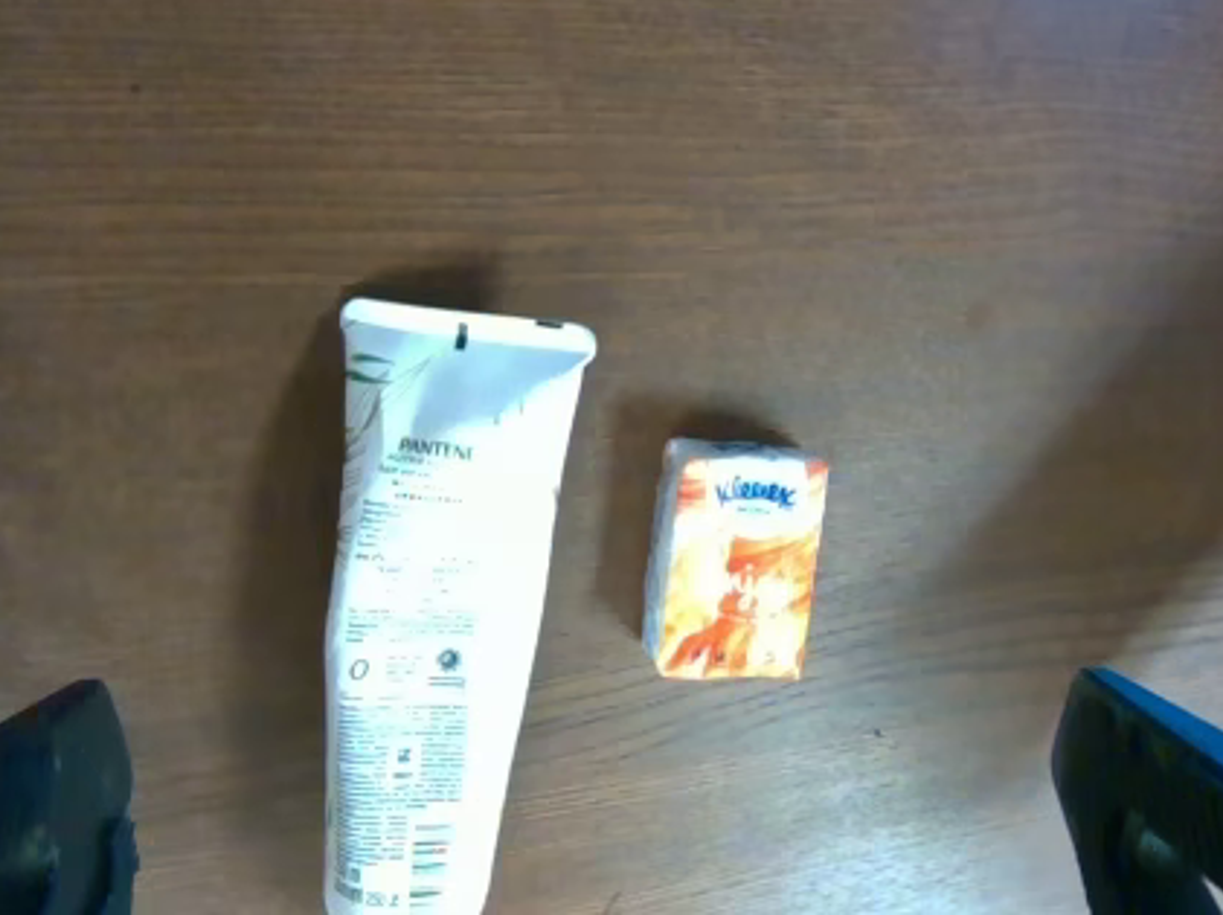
Distance between the small orange carton located at (x=736, y=559) and the white tube located at (x=440, y=594) please 9.4 centimetres
Quick check: width of the small orange carton? 5.4 centimetres
Give the true size of the small orange carton along its longest axis. 7.7 centimetres
